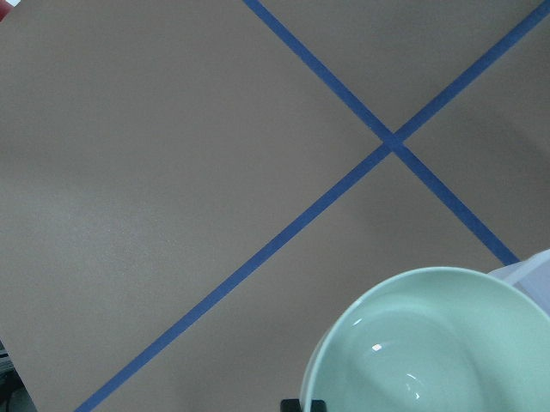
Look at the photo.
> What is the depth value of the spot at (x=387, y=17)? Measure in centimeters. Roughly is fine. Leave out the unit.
33
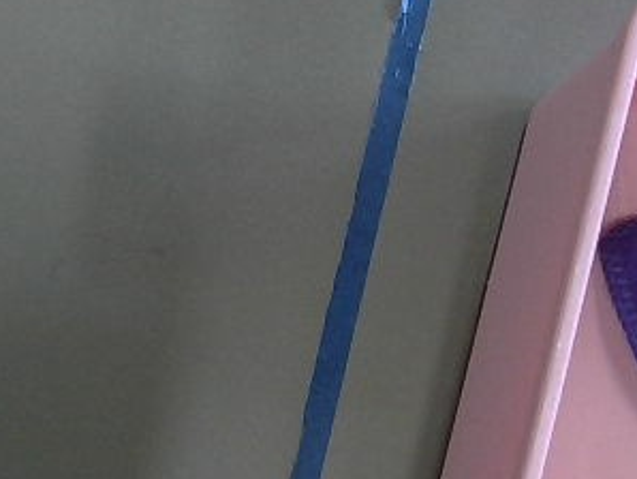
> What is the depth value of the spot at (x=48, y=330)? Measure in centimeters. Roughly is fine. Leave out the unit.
31
